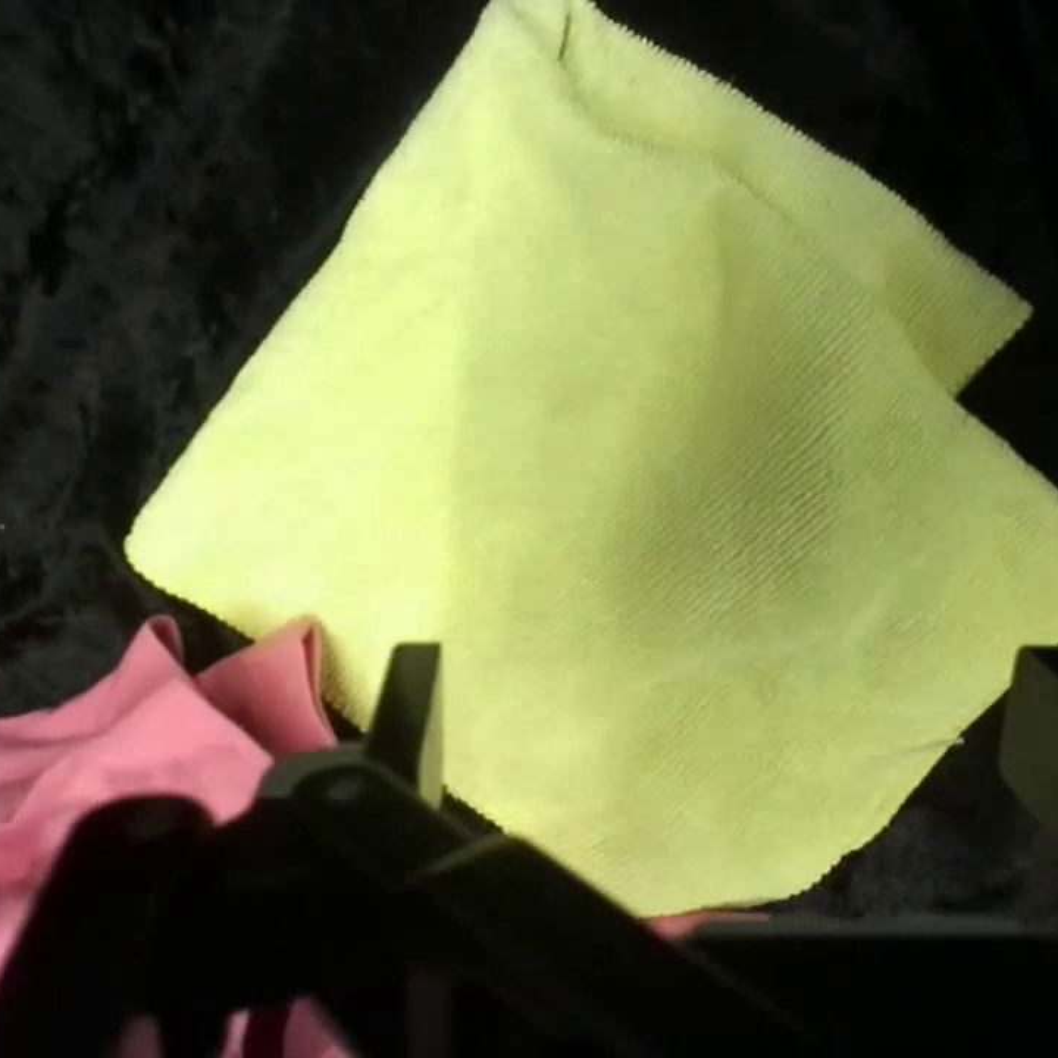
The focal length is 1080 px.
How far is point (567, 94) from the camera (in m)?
0.24
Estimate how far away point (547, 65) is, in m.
0.24
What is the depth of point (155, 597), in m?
0.28
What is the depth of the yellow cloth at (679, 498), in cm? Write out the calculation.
Physical size ≈ 18.4 cm
Edge pixels: (329, 256), (985, 709)
Size in pixels = √((985 - 329)² + (709 - 256)²) = 797 px
Distance from the camera = focal length · physical size / size in pixels = 1080 · 18.4 / 797 = 24.9 cm
